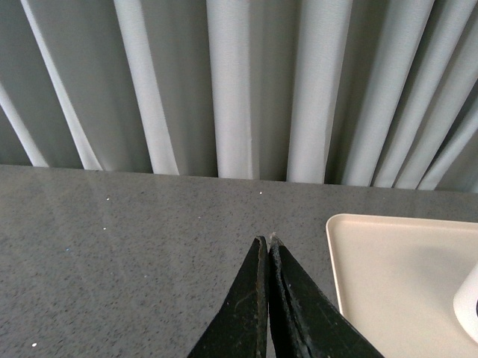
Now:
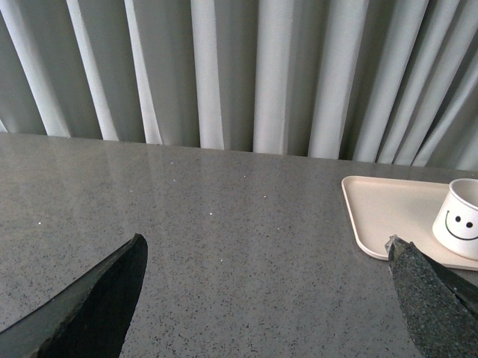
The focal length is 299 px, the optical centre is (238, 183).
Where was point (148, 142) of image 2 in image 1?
[85, 168]
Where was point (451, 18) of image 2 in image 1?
out of view
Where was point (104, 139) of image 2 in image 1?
[32, 164]
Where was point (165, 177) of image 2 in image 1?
[94, 223]
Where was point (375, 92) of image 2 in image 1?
[369, 101]
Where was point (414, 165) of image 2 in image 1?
[421, 188]
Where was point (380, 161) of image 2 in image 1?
[377, 184]
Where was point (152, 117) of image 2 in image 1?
[83, 139]
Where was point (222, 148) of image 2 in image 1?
[176, 173]
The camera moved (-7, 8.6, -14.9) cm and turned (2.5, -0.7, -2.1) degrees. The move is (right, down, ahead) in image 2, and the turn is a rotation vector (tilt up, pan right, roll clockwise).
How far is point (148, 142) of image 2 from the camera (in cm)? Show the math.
Same point in image 1: (85, 168)
Lens distortion: small
With the camera's turn undone = (85, 168) rotated by (-2.5, 0.7, 2.1) degrees = (90, 176)
Parallax in x = 90 - 148 = -58 px
Pixels from centre = 90 - 238 = -148 px
Depth = (focal length * move right - pixels from centre * move ahead) / parallax = (299 * (-7) - (-148) * (-14.9)) / (-58) = (-2093 - 2205.2) / (-58) = -4298.2 / (-58) = 74.1 cm
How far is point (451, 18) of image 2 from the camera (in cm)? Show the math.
Same point in image 1: out of view, so can't triangulate
Estimated depth: about 48.9 cm
